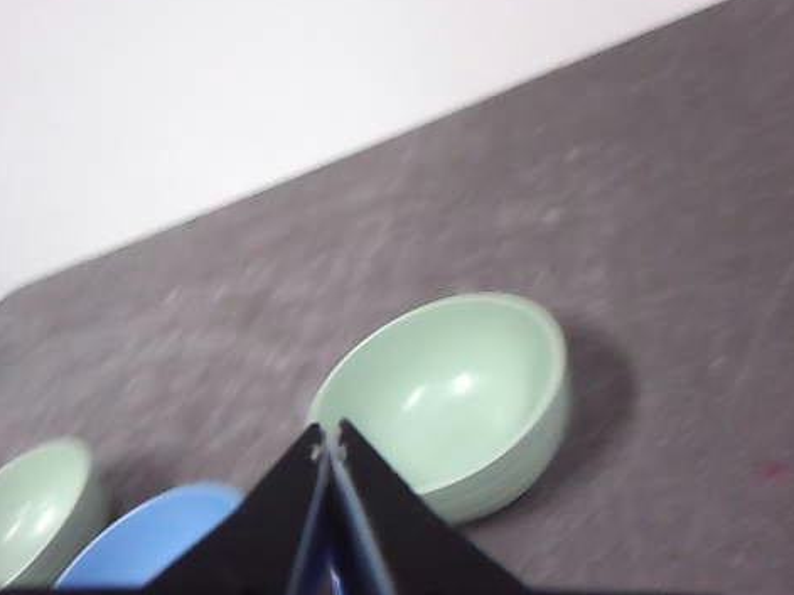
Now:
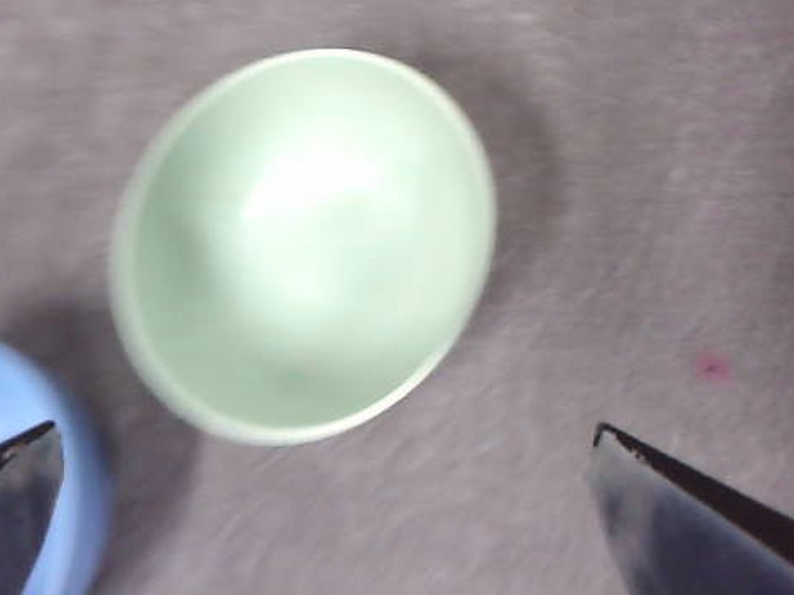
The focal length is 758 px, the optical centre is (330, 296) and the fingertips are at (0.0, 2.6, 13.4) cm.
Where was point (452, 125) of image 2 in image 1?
[531, 311]
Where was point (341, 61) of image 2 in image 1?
[453, 305]
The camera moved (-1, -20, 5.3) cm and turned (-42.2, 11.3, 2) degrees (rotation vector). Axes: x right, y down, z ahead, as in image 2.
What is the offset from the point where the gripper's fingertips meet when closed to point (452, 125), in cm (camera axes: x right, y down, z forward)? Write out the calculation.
Match in image 1: (531, 311)
Lens distortion: small
Corrected for the turn = (531, 311) rotated by (42.2, -11.3, -2) degrees = (397, -360)
Shift in y = -360 − 125 = -485 px
Pixels from centre = -360 − 296 = -656 px
Depth = (focal length × move down − pixels from centre × move ahead) / shift = (758 × (-20) − (-656) × 5.3) / (-485) = (-15160 − (-3476.8)) / (-485) = -11683.2 / (-485) = 24.1 cm
Right of the camera = (x − centre x) × depth / focal length = (452 − 330) × 24.1 / 758 = 3.9 cm
Down from the camera = (y − centre y) × depth / focal length = (125 − 296) × 24.1 / 758 = -5.4 cm
Offset = (right, down, depth) − fingertips = (3.9, -5.4, 24.1) − (0.0, 2.6, 13.4) = (3.9, -8.0, 10.7) cm
Would the fingertips close on that exact spot? no
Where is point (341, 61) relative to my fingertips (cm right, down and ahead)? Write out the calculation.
Match in image 1: (453, 305)
Lens distortion: small
Corrected for the turn = (453, 305) rotated by (42.2, -11.3, -2) degrees = (298, -375)
Shift in y = -375 − 61 = -436 px
Pixels from centre = -375 − 296 = -671 px
Depth = (focal length × move down − pixels from centre × move ahead) / shift = (758 × (-20) − (-671) × 5.3) / (-436) = (-15160 − (-3556.3)) / (-436) = -11603.7 / (-436) = 26.6 cm
Right of the camera = (x − centre x) × depth / focal length = (341 − 330) × 26.6 / 758 = 0.4 cm
Down from the camera = (y − centre y) × depth / focal length = (61 − 296) × 26.6 / 758 = -8.2 cm
Offset = (right, down, depth) − fingertips = (0.4, -8.2, 26.6) − (0.0, 2.6, 13.4) = (0.4, -10.8, 13.2) cm
Would the fingertips close on that exact spot? no
